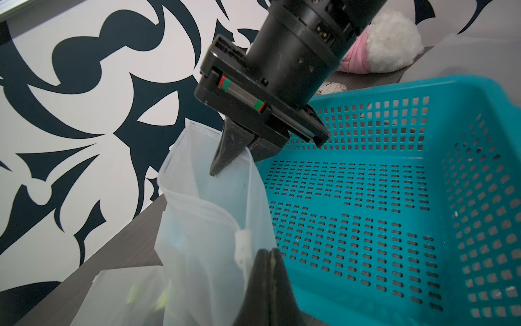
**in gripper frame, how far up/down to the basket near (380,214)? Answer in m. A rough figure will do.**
down: 0.09 metres

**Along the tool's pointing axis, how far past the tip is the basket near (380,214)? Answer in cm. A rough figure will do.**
about 12 centimetres

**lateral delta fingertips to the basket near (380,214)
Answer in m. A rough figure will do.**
right: 0.16 metres

